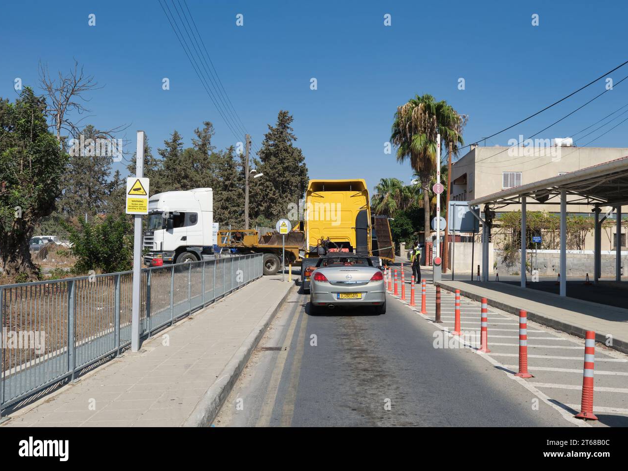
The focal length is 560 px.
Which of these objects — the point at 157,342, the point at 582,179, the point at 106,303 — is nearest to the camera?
the point at 106,303

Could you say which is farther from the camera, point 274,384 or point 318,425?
point 274,384

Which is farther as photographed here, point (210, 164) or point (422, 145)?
point (210, 164)

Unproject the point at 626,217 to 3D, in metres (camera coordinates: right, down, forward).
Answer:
(22.67, -1.34, 40.27)

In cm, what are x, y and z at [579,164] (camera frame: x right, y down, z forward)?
(2104, -563, 4396)

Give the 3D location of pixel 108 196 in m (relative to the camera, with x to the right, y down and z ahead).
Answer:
(-25.33, -4.76, 68.39)

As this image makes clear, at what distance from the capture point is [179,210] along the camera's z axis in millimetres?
25190

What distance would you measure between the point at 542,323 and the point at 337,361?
6.99 metres

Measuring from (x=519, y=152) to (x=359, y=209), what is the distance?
28.1 m

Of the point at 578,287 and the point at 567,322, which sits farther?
the point at 578,287

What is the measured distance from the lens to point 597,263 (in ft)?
89.3

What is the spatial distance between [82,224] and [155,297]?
926 centimetres

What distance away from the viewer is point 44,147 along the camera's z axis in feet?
52.5

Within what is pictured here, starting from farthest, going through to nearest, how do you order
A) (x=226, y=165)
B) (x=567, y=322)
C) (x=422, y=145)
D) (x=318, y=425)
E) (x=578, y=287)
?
(x=226, y=165)
(x=422, y=145)
(x=578, y=287)
(x=567, y=322)
(x=318, y=425)

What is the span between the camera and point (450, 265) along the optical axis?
38558 mm

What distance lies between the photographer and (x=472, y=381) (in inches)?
290

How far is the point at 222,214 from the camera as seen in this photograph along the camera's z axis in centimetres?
6525

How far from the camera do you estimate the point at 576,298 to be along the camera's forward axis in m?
19.0

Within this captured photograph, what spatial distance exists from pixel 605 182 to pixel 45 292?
18.8 meters

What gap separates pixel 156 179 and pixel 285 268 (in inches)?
1791

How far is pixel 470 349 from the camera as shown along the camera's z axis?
973 centimetres

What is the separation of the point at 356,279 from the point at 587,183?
28.0ft
